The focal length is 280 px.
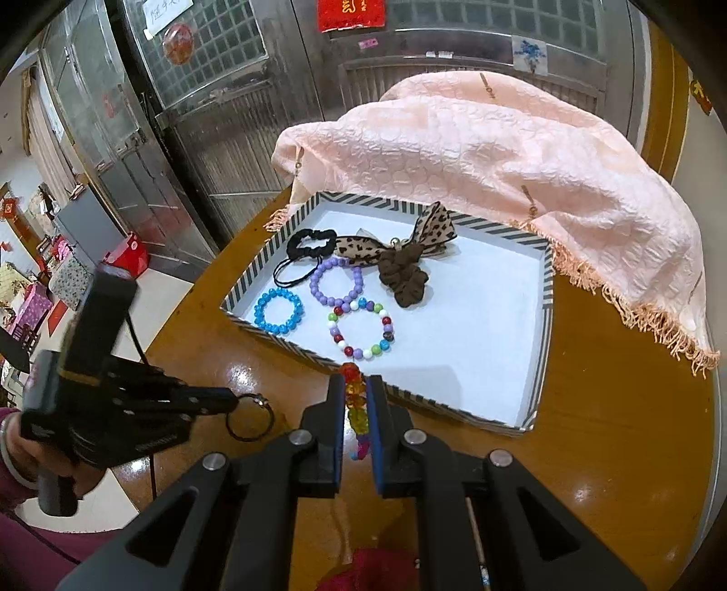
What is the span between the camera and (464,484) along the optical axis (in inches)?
2.44

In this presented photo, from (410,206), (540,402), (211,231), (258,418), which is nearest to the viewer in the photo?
(540,402)

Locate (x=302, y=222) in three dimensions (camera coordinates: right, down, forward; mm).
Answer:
(-69, -125, 376)

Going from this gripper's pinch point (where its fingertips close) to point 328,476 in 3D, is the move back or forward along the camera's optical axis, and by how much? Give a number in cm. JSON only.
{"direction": "back", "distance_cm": 6.2}

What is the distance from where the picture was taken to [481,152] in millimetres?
305

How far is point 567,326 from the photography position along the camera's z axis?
0.786ft

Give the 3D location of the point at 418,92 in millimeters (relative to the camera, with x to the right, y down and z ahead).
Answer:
(139, -455, 435)

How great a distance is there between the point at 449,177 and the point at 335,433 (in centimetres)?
36.2

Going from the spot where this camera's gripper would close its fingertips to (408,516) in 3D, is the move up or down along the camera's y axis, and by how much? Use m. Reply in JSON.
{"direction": "down", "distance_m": 0.128}

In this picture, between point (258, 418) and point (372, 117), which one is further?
point (372, 117)

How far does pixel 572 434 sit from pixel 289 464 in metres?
0.258

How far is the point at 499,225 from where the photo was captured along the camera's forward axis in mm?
289

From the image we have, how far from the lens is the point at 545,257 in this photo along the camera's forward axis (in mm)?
265

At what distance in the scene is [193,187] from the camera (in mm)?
1123

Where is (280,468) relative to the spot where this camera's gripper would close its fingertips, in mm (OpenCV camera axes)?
(-20, 6, -65)

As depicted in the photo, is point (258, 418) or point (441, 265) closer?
point (258, 418)

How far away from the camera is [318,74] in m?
0.524

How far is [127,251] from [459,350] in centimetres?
269.9

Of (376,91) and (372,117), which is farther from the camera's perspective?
(376,91)

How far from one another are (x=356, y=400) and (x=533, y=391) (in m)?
0.166

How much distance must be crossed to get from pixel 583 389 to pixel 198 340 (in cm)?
45.0

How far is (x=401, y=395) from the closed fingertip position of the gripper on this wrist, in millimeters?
102

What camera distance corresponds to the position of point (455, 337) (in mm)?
259

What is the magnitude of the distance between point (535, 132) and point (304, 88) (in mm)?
595

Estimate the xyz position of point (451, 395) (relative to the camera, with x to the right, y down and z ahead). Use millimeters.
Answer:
(89, 75, 228)

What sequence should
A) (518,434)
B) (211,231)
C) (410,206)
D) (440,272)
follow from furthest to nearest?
(211,231) > (410,206) > (440,272) > (518,434)

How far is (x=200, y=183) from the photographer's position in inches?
43.25
